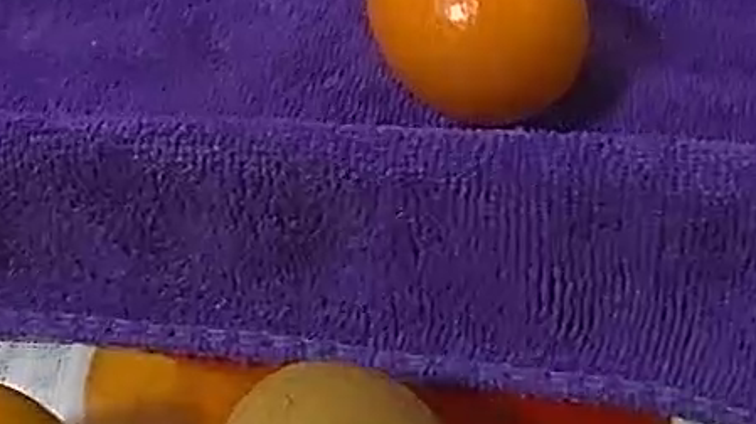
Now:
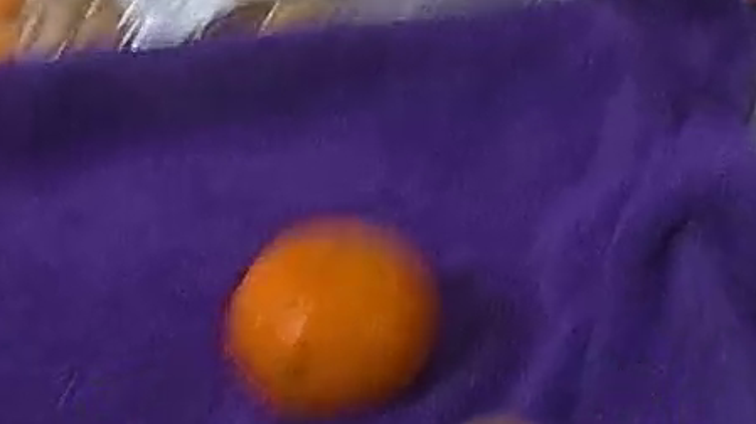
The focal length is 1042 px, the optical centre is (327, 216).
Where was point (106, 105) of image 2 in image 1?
out of view
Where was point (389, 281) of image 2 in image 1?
out of view
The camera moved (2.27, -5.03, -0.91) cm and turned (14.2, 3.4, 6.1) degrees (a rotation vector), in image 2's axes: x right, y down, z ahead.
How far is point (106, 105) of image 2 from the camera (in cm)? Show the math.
In image 1: out of view, so can't triangulate
Depth by eye ≈ 30.3 cm
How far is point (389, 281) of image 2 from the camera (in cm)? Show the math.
In image 1: out of view, so can't triangulate
Depth by eye ≈ 20.8 cm
